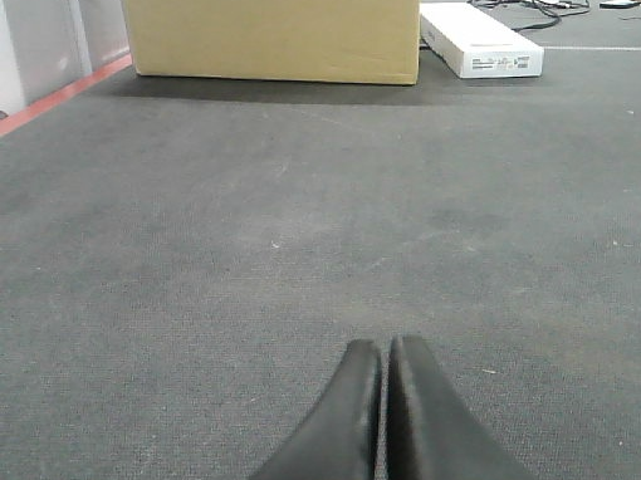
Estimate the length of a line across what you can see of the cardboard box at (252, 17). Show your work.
Physical size ≈ 44.7 cm
Edges: (126, 17), (417, 17)
Apparent size = 417 - 126 = 291 px
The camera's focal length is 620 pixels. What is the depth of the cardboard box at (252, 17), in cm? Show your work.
Depth = focal length × physical size / apparent size = 620 × 44.7 / 291 = 95.2 cm
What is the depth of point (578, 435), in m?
0.324
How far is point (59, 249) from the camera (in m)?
0.498
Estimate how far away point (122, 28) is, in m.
1.208
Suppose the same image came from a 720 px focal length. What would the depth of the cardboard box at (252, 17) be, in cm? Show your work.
Depth = focal length × physical size / apparent size = 720 × 44.7 / 291 = 110.6 cm
